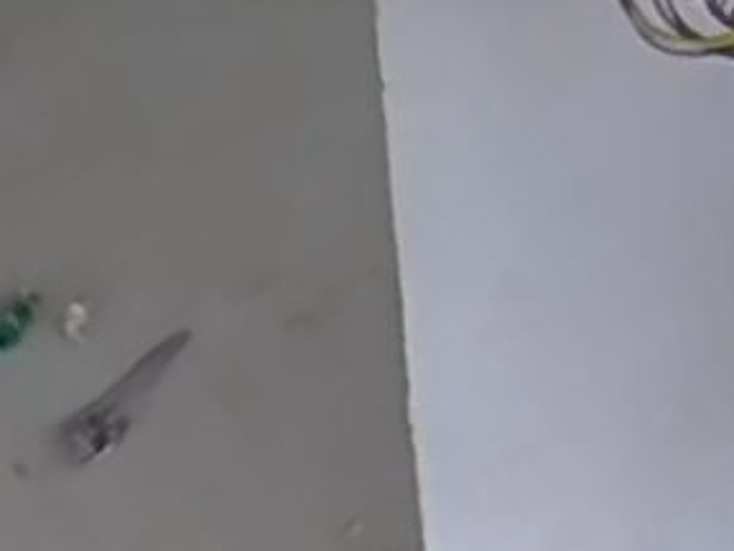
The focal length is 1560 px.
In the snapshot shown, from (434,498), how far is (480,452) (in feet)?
0.336

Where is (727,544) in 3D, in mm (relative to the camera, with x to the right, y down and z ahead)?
(382, 286, 1637)

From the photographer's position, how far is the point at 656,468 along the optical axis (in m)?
1.577

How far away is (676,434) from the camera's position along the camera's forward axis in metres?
1.530

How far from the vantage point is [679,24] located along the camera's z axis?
1.071 meters

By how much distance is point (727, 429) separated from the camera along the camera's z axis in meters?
1.498

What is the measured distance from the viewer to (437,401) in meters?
1.582

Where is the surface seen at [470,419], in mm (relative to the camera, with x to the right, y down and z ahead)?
(104, 145, 1574)

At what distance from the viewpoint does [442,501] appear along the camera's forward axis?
5.521ft

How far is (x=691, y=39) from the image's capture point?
3.469 feet

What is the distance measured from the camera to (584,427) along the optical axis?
155.3 cm

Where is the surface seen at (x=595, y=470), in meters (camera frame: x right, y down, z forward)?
(0.235, 0.201, 1.602)

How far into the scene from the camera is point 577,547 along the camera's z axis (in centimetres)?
169.1
